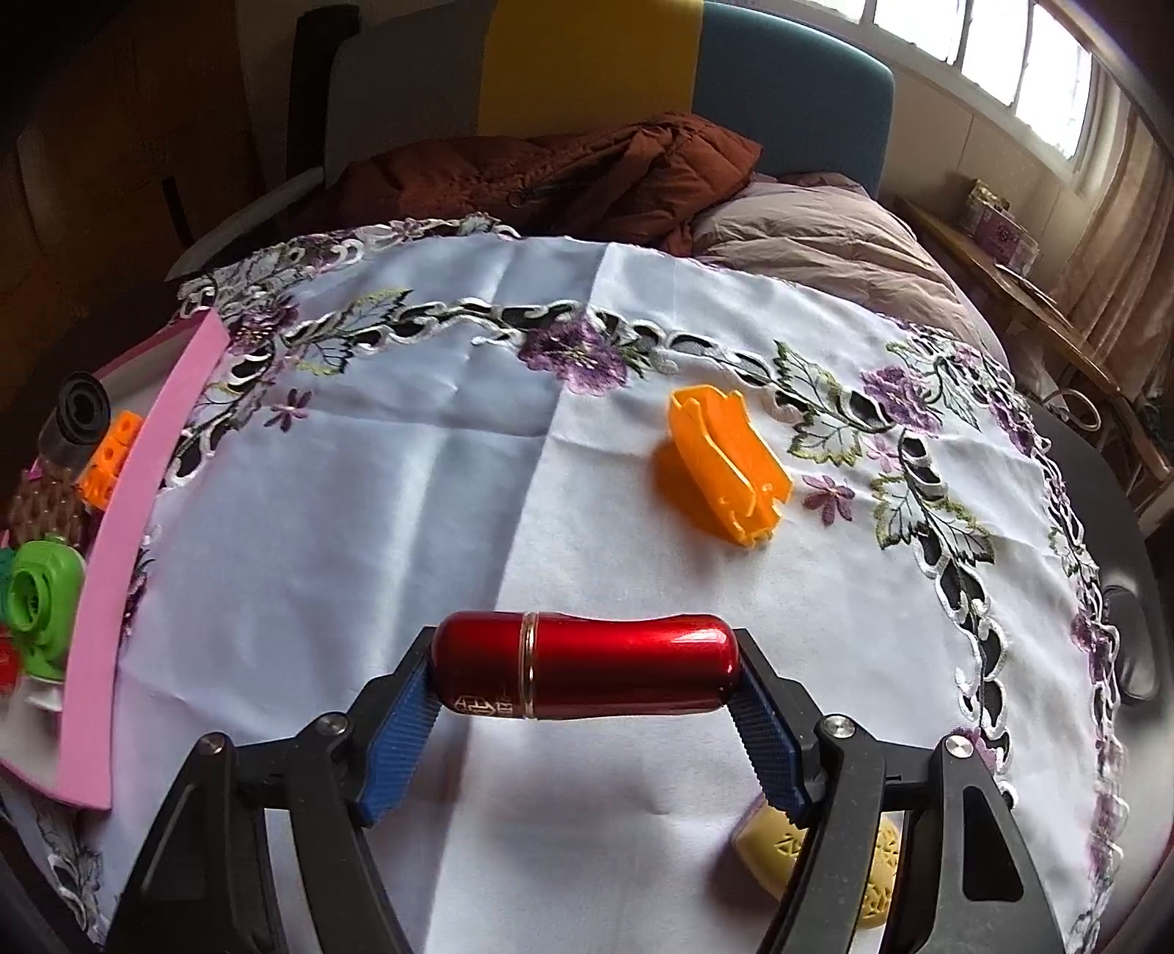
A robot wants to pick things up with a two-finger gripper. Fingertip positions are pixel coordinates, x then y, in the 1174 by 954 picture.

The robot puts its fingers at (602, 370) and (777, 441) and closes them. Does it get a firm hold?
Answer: No

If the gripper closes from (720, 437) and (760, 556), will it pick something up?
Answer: No

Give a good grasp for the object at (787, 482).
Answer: [[635, 467], [791, 454]]

